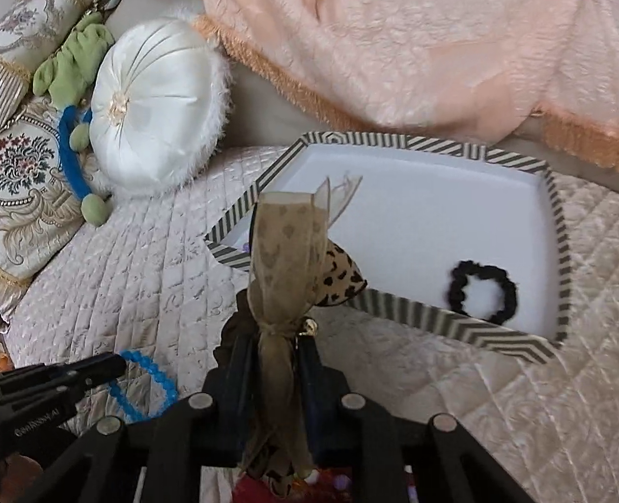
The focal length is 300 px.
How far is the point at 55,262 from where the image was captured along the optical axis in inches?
18.22

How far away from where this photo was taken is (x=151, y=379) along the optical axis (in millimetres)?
228

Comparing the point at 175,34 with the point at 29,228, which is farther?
the point at 29,228

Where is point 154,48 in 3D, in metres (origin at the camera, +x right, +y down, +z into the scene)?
(-0.243, -0.347, 0.369)

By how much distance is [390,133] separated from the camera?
1.174 ft

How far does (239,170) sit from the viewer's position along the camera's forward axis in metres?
0.47

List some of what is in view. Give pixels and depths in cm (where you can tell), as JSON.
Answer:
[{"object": "black scrunchie", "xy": [484, 292], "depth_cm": 21.3}, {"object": "round white cushion", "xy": [159, 107], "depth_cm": 39.8}, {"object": "striped tray", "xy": [525, 341]}, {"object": "peach fringed throw", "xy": [407, 29], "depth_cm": 29.1}]

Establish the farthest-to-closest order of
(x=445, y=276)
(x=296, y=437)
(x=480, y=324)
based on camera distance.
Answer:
(x=445, y=276)
(x=480, y=324)
(x=296, y=437)

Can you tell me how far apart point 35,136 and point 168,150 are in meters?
0.46

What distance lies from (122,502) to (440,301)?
0.23 m

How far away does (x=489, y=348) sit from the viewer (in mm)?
182

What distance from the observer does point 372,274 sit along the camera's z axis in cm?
25.6

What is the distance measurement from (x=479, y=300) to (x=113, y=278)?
1.429 feet

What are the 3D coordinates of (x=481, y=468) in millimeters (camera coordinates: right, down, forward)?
(43, 49, 48)

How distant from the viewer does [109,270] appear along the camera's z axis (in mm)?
373

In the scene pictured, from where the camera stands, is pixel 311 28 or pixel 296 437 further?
pixel 311 28

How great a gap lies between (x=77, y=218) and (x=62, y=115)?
284 mm

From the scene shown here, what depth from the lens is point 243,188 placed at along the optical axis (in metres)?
0.43
